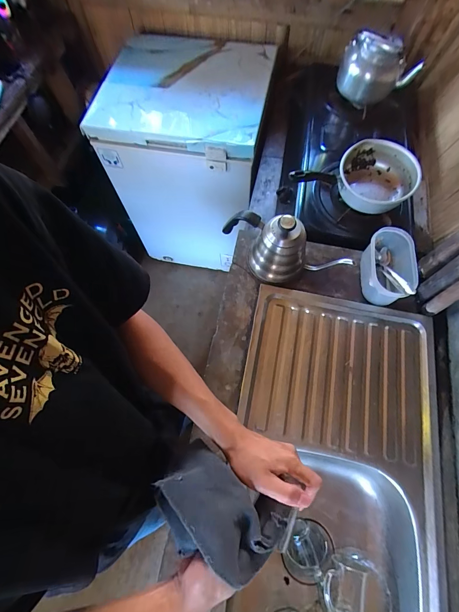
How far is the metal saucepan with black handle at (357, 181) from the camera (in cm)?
77.2
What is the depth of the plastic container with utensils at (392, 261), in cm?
68.7
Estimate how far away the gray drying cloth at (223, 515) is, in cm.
36.2
